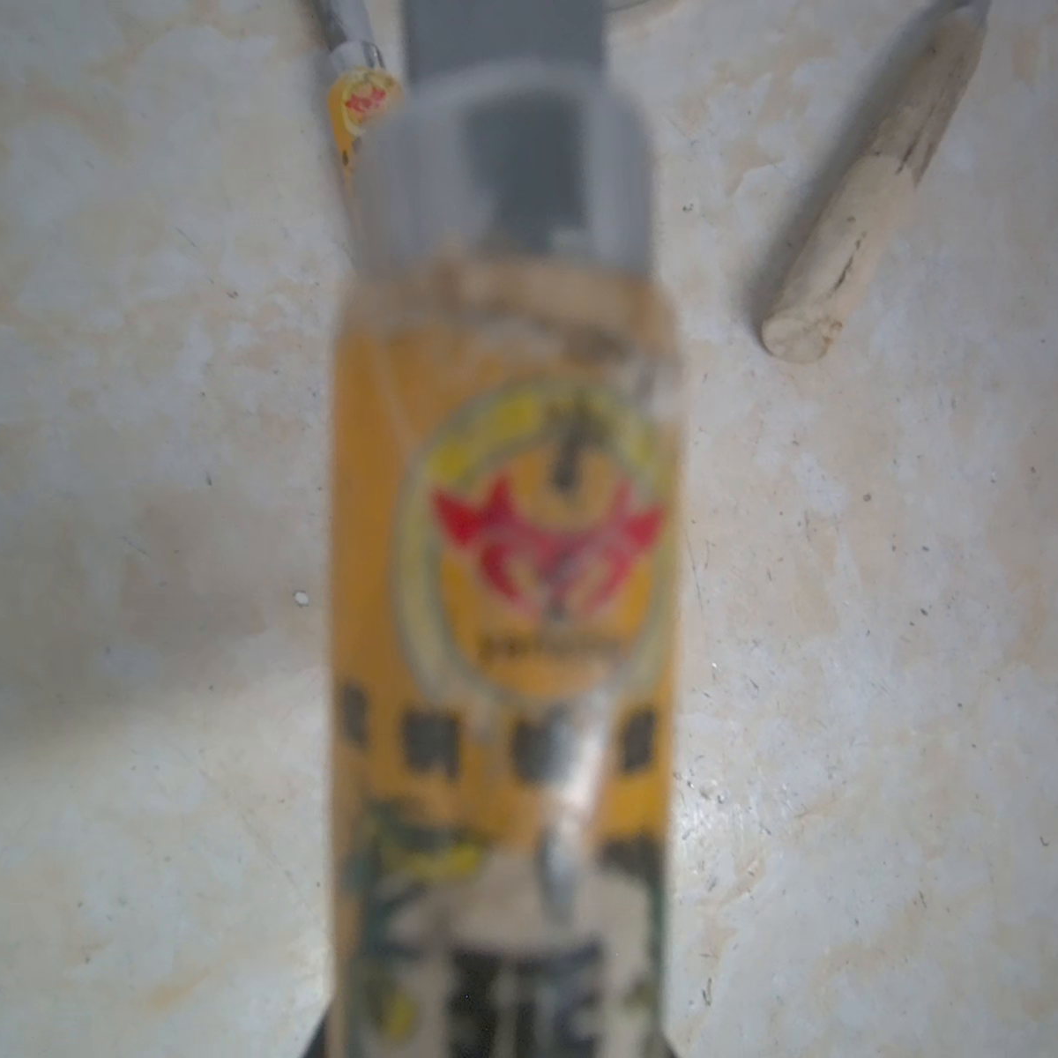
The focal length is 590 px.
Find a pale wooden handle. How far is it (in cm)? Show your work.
Pixel: (831, 270)
Opposite edges: (849, 170), (907, 201)
Size in pixels = sqrt((907 - 849)**2 + (201 - 170)**2) = 66 px
True size ~ 2.1 cm
Distance = focal length * true size / size in pixels = 590 * 2.1 / 66 = 18.8 cm
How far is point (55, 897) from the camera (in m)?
0.15
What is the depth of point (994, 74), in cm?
22.8
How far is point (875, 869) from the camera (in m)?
0.21
